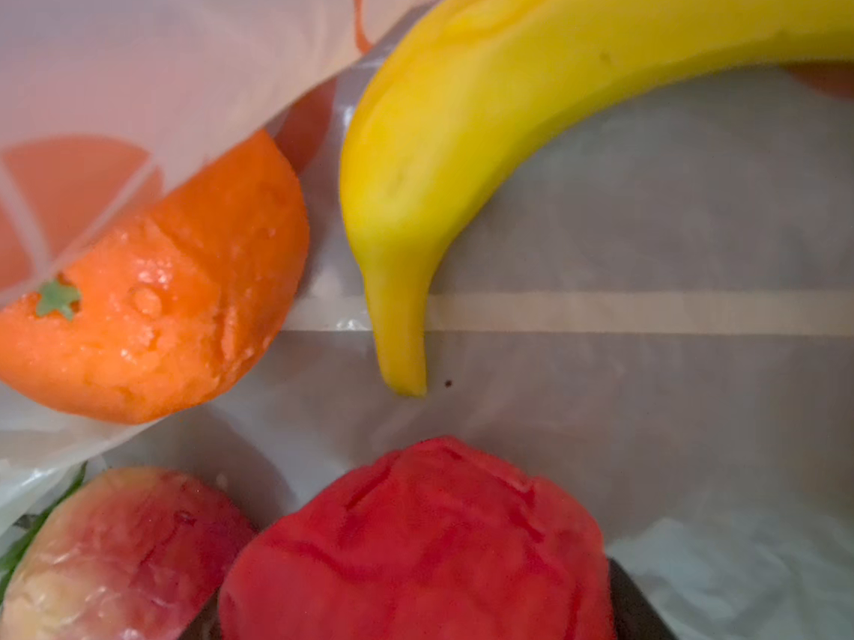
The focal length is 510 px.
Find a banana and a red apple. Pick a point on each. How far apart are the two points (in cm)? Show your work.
Banana: at (635, 24), depth ≈ 8.4 cm
Red apple: at (419, 570), depth ≈ 7.3 cm
Offset across the image ≈ 8.8 cm
Depth offset = 8.4 - 7.3 = 1.1 cm
Straight-line distance = √(offset across the image² + depth offset²) = √(8.8² + 1.1²) = 8.9 cm
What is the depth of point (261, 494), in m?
0.142
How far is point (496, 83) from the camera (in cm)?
9.0
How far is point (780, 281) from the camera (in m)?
0.099
